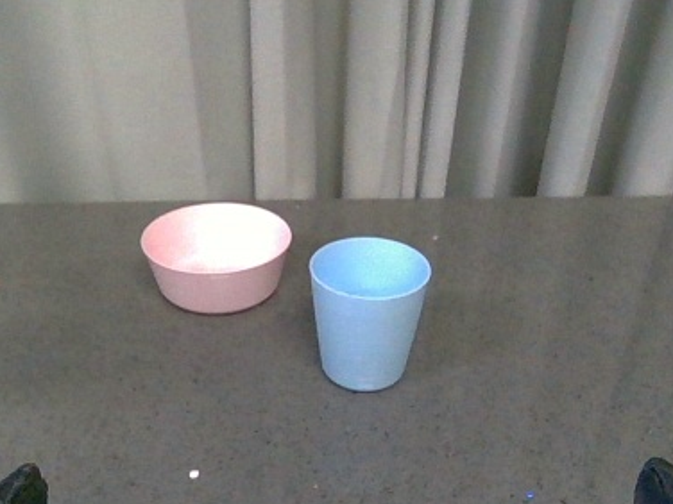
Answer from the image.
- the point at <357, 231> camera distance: 68 cm
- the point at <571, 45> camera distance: 71 cm
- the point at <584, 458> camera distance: 43 cm
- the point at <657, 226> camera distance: 71 cm
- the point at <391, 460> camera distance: 42 cm
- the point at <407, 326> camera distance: 45 cm
